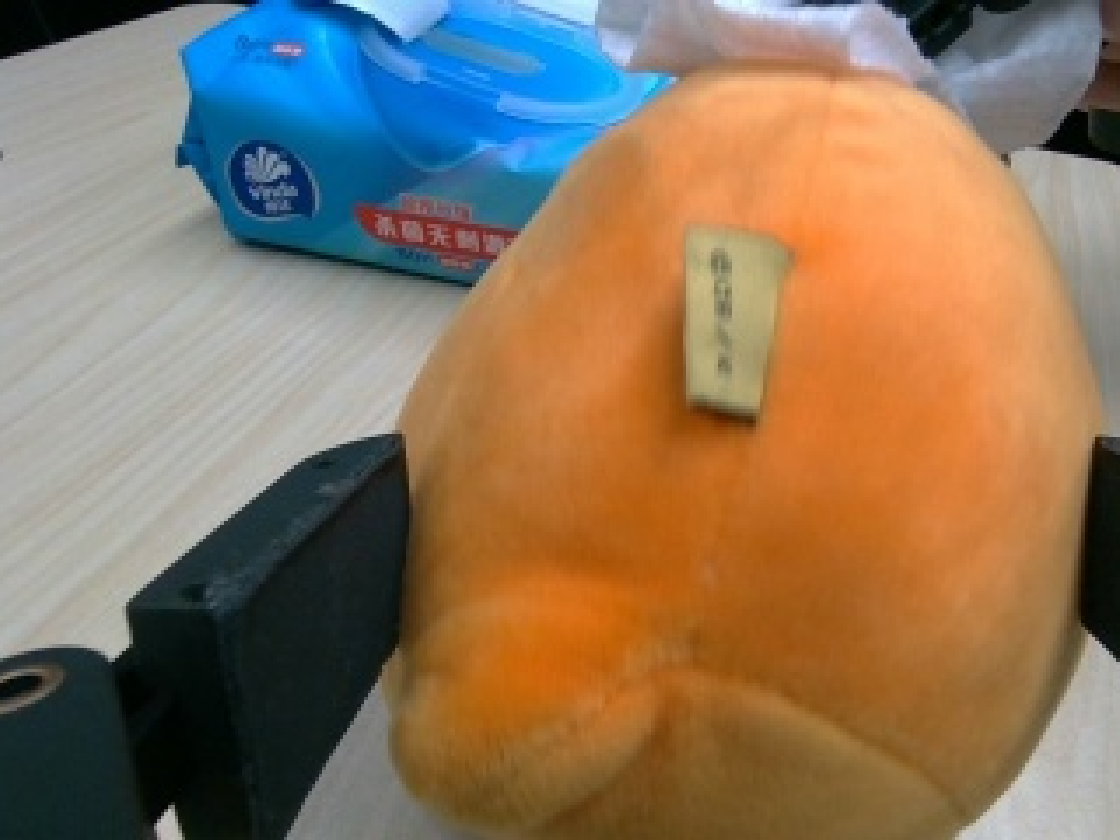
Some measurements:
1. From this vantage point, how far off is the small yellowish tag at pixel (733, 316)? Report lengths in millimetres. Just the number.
75
